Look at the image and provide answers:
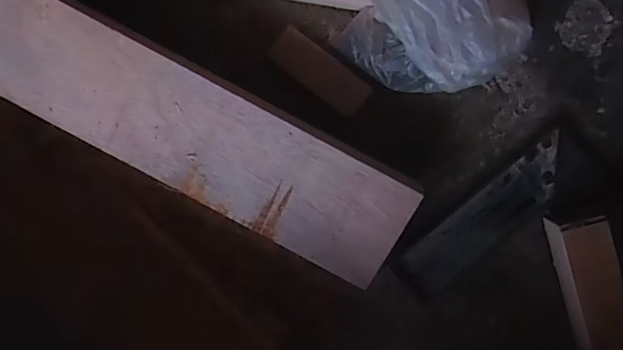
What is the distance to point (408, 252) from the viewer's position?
343 mm

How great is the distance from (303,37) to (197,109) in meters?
0.097

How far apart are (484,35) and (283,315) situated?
0.770 feet

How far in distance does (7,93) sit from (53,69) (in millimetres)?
39

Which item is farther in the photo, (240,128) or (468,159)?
(468,159)

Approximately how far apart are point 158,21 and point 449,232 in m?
0.256

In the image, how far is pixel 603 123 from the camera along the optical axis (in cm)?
33.5

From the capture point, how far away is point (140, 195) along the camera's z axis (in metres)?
0.367

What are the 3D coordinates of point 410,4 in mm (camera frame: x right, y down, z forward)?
(56, -96, 268)

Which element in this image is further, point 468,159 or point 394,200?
point 468,159

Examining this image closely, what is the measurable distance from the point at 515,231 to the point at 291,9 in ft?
0.745

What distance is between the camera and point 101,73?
1.042 ft

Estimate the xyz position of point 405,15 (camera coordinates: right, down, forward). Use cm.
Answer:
(5.3, -9.0, 27.0)

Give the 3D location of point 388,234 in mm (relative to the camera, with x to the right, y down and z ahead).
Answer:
(51, 39, 316)

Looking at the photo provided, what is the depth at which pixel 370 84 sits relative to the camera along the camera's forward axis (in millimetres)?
344

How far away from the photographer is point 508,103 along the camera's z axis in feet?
1.122

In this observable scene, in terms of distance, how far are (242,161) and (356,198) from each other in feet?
0.262

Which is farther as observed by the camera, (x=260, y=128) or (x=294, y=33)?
(x=294, y=33)

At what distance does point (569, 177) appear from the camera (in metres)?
0.335

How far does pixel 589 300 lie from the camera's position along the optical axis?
30.7cm

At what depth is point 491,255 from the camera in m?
0.340
